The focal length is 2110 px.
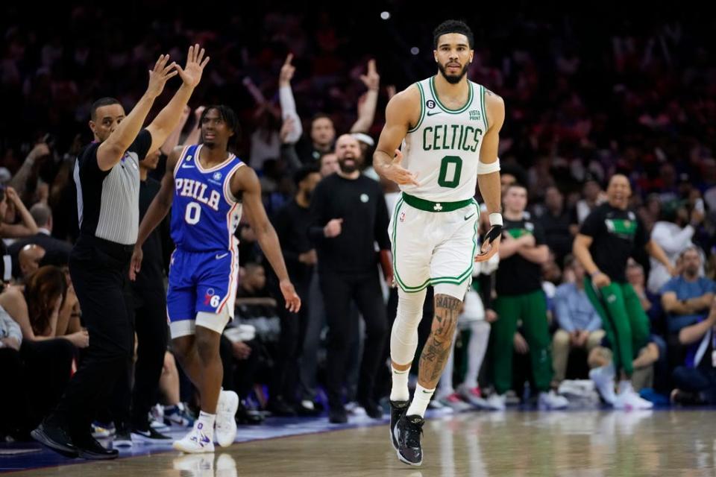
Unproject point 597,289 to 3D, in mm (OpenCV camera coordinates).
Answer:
(2227, 474, 19593)

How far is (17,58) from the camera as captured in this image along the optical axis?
962 inches

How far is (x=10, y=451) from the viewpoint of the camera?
486 inches

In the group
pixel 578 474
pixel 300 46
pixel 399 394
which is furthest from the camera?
pixel 300 46

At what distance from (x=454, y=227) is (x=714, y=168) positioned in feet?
53.3

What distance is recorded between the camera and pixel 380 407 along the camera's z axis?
1760cm

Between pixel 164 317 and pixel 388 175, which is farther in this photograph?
pixel 164 317

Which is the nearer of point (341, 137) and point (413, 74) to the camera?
point (341, 137)

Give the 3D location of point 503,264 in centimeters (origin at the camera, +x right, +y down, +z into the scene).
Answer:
(134, 24, 1952)

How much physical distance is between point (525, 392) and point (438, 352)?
1162 centimetres

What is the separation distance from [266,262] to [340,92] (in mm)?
9402

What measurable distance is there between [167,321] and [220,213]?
189cm

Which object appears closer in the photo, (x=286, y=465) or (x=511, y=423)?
(x=286, y=465)

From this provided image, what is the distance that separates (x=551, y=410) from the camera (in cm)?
1854

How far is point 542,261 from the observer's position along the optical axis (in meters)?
19.4

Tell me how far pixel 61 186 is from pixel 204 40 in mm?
11618

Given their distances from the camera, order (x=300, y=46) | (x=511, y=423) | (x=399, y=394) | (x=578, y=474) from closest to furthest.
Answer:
(x=578, y=474), (x=399, y=394), (x=511, y=423), (x=300, y=46)

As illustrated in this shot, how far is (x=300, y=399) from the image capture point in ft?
60.3

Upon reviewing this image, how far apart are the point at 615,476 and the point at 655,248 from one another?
11.4 m

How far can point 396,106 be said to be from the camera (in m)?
11.2

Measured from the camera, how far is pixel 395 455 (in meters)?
11.8

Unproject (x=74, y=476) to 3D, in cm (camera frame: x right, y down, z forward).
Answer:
(-135, 114, 1009)

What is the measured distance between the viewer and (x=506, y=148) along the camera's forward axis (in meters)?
28.3
